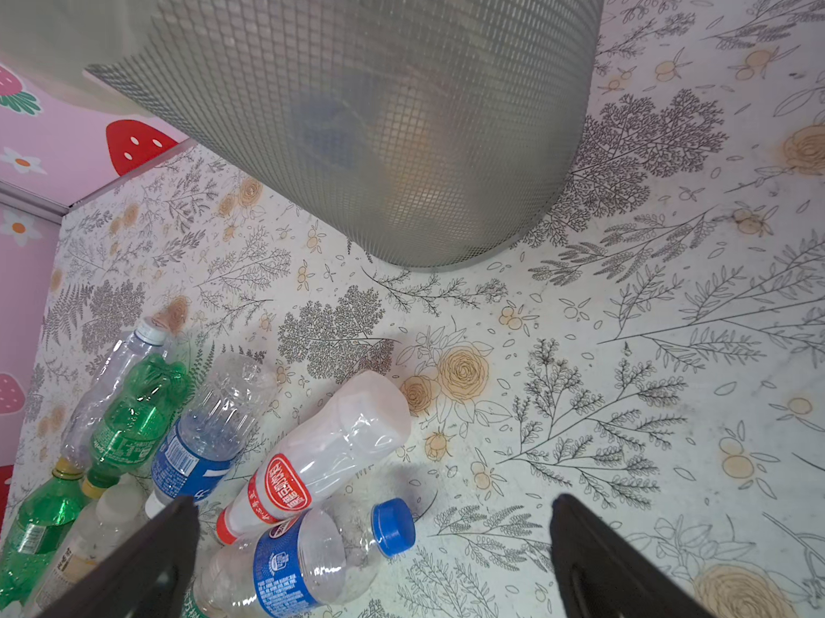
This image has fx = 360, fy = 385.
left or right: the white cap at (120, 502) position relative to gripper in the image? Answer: left
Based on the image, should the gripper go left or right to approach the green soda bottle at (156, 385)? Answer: left
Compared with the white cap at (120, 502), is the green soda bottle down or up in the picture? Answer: up
